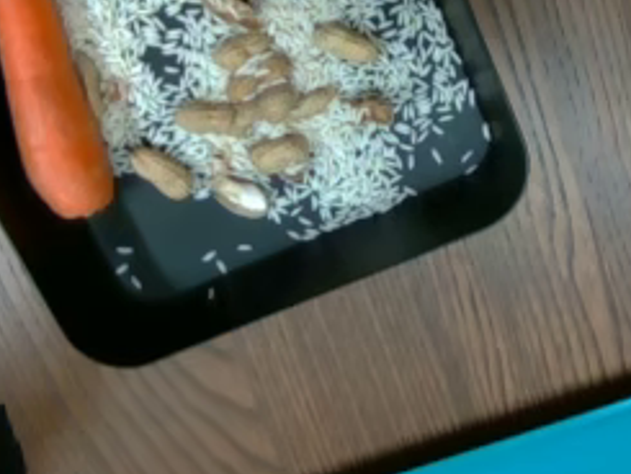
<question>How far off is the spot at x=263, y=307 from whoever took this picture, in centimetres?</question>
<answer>35.2cm</answer>
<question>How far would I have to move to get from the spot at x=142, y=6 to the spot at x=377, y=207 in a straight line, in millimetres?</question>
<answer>120mm</answer>
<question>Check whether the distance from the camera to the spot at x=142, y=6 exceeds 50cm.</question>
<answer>No</answer>
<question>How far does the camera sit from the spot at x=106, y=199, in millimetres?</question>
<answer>337mm</answer>
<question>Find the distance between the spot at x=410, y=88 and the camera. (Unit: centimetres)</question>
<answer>32.4cm</answer>
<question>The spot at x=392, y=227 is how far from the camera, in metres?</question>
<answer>0.341m</answer>
